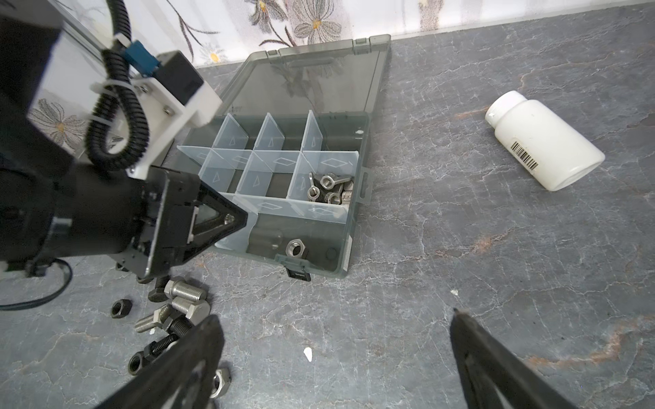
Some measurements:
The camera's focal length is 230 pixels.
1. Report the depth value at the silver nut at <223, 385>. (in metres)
0.244
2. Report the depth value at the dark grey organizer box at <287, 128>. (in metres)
0.359
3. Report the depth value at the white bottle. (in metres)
0.224
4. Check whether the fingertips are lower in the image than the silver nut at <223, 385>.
no
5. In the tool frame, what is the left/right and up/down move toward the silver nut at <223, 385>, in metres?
left by 0.117 / down by 0.186
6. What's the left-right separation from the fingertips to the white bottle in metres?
right by 0.210
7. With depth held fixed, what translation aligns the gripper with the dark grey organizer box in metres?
left by 0.073 / up by 0.019
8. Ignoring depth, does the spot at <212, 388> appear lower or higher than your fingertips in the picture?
lower
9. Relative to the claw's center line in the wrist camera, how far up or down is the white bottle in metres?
up by 0.027
